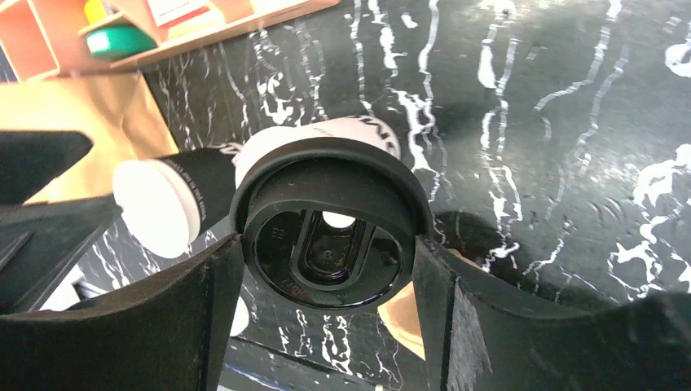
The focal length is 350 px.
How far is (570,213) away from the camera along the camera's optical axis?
0.247 meters

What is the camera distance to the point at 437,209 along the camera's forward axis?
29.3cm

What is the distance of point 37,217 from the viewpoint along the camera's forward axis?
6.14 inches

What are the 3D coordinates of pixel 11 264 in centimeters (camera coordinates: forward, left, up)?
(15.6, 15.0, -2.9)

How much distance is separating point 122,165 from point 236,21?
149 mm

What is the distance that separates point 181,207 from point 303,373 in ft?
1.040

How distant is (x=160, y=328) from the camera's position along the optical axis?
0.075 m

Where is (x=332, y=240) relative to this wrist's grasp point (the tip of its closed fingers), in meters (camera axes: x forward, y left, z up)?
(0.002, -0.002, 0.000)

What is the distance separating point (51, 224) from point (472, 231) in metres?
0.270

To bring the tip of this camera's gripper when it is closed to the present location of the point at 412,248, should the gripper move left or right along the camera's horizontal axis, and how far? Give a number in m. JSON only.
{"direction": "right", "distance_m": 0.034}

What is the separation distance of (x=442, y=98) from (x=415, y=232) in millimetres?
147

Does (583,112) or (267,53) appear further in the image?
(267,53)

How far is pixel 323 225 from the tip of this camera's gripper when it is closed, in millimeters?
7

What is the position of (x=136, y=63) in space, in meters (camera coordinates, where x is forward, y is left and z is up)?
(0.363, 0.217, 0.140)

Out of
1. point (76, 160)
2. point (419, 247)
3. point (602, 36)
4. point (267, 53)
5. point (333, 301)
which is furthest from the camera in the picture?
point (267, 53)

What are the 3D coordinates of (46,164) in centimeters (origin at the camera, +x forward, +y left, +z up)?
(22.1, 18.9, 2.2)

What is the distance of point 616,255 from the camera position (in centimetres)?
24.4

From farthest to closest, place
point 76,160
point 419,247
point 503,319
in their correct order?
point 76,160 → point 419,247 → point 503,319

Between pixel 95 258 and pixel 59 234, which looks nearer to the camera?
pixel 59 234

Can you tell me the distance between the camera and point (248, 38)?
0.313m

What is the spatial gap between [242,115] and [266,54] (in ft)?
0.221

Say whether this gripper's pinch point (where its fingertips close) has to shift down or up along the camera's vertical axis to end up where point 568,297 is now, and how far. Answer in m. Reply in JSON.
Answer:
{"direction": "down", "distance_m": 0.059}

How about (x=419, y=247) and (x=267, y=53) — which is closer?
(x=419, y=247)

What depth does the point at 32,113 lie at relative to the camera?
1.002 ft

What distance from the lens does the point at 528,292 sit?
284 millimetres

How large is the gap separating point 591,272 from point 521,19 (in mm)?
184

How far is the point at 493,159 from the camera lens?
0.257m
